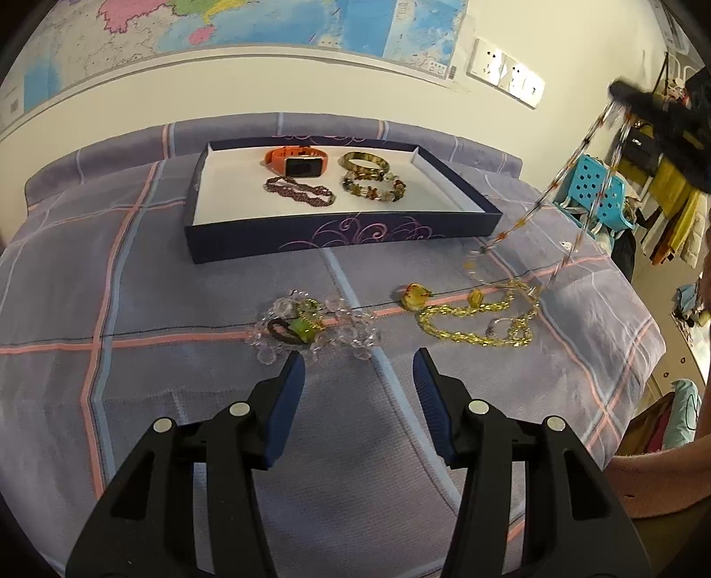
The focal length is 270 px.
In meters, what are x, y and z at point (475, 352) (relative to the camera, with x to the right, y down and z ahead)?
(0.078, 0.043, 0.165)

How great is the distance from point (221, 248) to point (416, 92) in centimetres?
42.8

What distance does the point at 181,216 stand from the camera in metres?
0.198

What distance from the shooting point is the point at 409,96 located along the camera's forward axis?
1.260 ft

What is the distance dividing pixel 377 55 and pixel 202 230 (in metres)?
0.386

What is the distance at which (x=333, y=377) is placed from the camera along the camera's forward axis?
0.448ft

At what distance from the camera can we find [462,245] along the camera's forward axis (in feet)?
0.826

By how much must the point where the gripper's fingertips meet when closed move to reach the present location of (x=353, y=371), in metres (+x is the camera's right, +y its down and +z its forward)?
(-0.002, 0.010, 0.010)

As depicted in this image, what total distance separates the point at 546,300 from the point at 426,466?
7.92 inches

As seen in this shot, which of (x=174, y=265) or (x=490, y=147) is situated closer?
(x=174, y=265)

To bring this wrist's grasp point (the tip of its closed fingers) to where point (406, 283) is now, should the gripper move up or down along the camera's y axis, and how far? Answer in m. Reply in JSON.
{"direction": "up", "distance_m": 0.037}

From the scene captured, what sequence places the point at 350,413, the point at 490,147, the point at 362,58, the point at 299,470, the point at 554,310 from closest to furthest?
the point at 299,470
the point at 350,413
the point at 554,310
the point at 362,58
the point at 490,147

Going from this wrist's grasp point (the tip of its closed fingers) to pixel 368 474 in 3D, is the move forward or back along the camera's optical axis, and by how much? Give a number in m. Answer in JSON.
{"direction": "back", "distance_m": 0.027}

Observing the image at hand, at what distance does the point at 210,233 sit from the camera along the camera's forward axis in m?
0.156

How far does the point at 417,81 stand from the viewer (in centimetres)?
36.5

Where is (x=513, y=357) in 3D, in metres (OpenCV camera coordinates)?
(0.111, 0.050, 0.168)

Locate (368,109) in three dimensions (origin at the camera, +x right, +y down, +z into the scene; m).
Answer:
(0.018, -0.293, 0.383)

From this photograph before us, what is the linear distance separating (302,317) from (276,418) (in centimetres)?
7.7

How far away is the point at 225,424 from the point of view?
6.5cm

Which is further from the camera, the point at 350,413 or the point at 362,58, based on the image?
the point at 362,58

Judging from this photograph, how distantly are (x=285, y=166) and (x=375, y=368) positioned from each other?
222mm

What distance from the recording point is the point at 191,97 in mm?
262

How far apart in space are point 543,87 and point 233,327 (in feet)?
2.566

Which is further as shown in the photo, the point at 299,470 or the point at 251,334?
the point at 251,334

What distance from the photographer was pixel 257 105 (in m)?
0.316

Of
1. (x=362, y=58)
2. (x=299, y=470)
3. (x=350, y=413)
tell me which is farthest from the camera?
(x=362, y=58)

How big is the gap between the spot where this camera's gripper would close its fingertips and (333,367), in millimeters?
18
